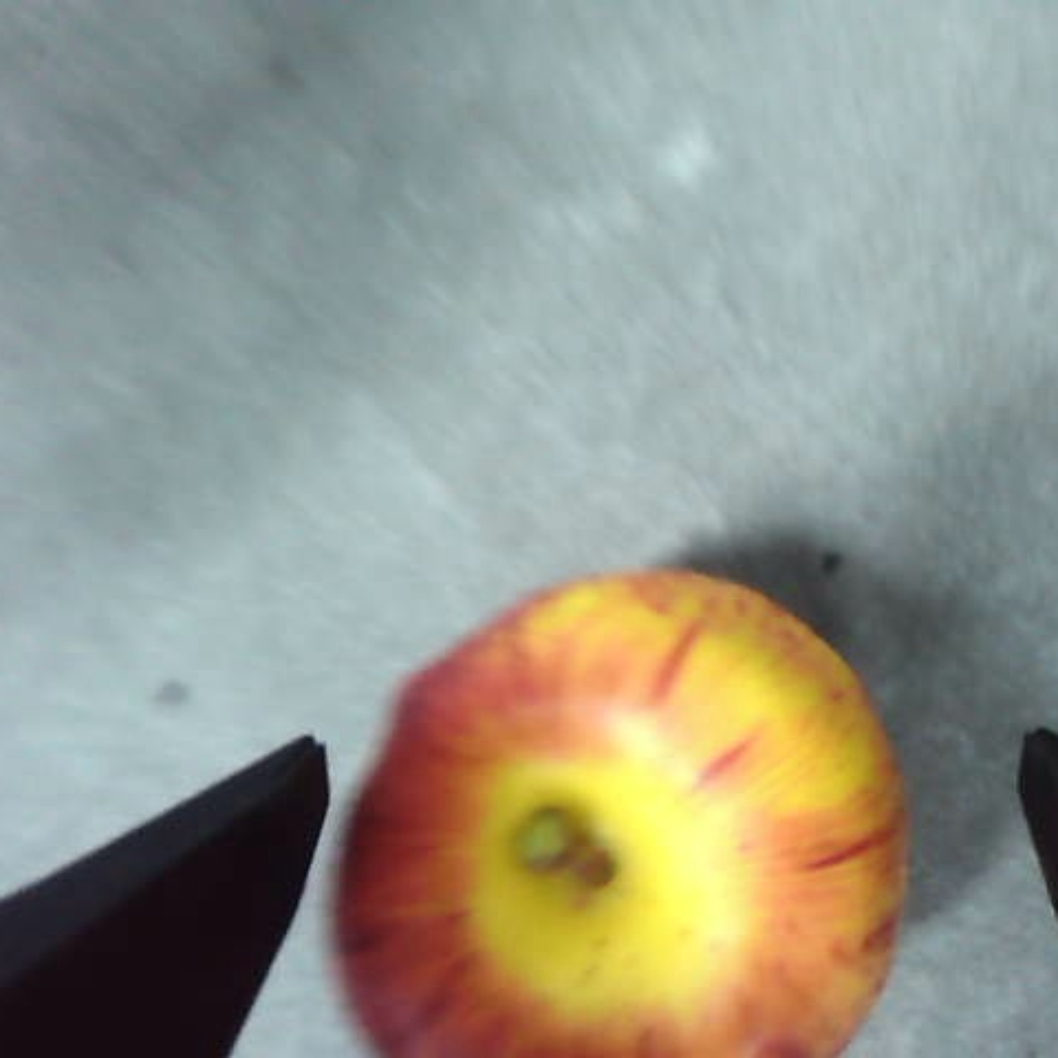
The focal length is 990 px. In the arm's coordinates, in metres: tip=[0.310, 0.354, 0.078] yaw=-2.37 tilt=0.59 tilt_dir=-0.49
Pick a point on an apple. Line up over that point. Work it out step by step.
Apple: pixel (624, 827)
Going straight down, the gripper lands at: (682, 765)
Offset right in the picture ≈ -0.003 m
Offset up in the picture ≈ -0.006 m
Picture right, in the arm's axes = (cos(yaw), sin(yaw)) = (cos(-2.37), sin(-2.37)) = (-0.717, -0.697)
Picture up, in the arm's axes = (-sin(yaw), cos(yaw)) = (0.697, -0.717)
Move = offset right × picture right + offset up × picture up = -0.003 × (-0.717, -0.697) + (-0.006) × (0.697, -0.717) = (-0.002, 0.006) m
Goal = tip + move = (0.310, 0.354) + (-0.002, 0.006) = (0.308, 0.360) m
Distance to move = √((-0.002)² + 0.006²) = 0.006 m
Already lined up (within 0.02 m)? 0.006 < 0.02, so yes
